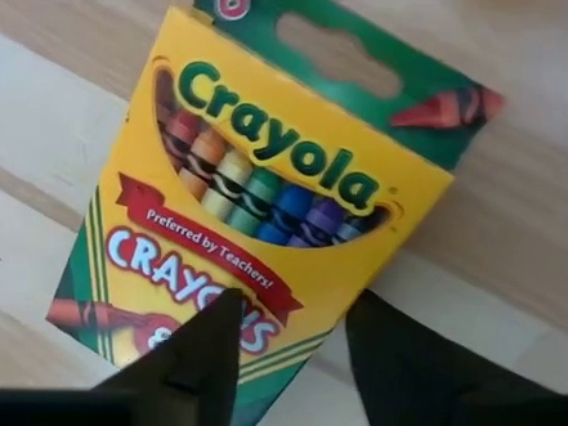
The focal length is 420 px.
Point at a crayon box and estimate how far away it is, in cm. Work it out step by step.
Pixel: (227, 278)
Opposite edges: (127, 115), (377, 274)
Size in pixels = √((377 - 127)² + (274 - 115)²) = 296 px
Real size ≈ 6.8 cm
Distance = focal length · real size / size in pixels = 420 · 6.8 / 296 = 9.6 cm
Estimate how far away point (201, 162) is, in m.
0.096
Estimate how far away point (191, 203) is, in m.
0.099
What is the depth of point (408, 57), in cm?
8.9
